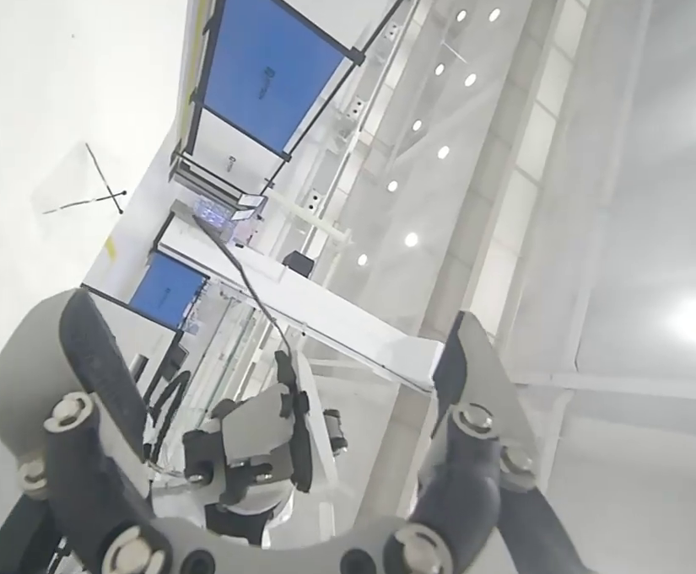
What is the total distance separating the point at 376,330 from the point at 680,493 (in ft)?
9.30

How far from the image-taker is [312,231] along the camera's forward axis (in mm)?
6298

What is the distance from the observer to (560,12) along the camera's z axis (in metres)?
5.41

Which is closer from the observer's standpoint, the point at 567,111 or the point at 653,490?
the point at 653,490

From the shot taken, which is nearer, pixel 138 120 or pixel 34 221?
pixel 34 221

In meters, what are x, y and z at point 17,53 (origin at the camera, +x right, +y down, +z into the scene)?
(-0.212, -0.151, 0.214)

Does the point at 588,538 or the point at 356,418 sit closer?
the point at 588,538

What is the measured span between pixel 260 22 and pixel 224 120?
871mm

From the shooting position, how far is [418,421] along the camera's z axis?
4.83 meters

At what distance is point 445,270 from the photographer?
5335mm

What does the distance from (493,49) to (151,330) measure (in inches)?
268.22

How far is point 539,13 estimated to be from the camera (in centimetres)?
602.9

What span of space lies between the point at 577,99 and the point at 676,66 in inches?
38.43

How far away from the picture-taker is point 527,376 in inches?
178.14

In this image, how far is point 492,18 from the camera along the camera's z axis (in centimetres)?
644.9

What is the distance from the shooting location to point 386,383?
16.661ft

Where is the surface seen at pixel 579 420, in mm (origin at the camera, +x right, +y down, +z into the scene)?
(2181, 1292, 4055)

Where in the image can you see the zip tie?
(250, 289)
